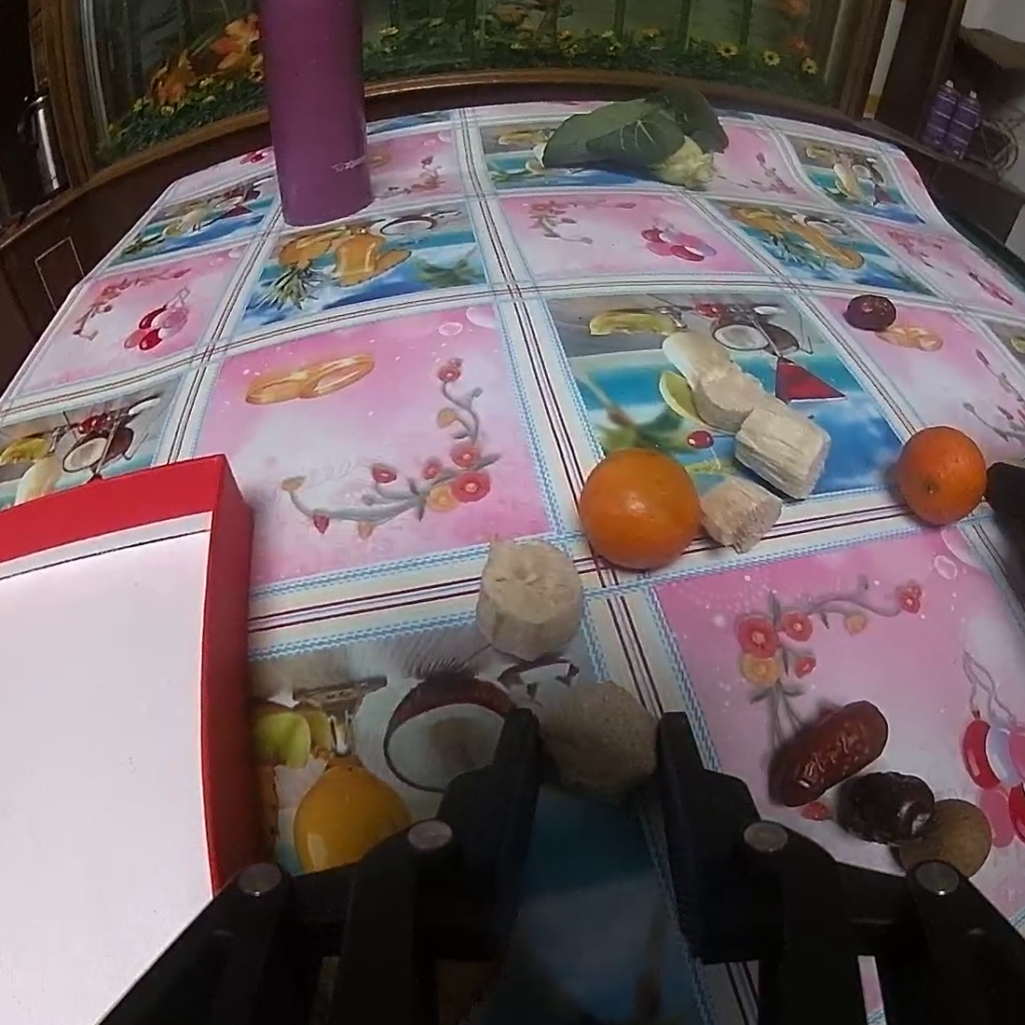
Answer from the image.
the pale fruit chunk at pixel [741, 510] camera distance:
14.8 centimetres
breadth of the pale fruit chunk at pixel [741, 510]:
1.9 centimetres
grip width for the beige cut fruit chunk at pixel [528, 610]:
2.5 centimetres
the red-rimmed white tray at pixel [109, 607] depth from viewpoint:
12.6 centimetres
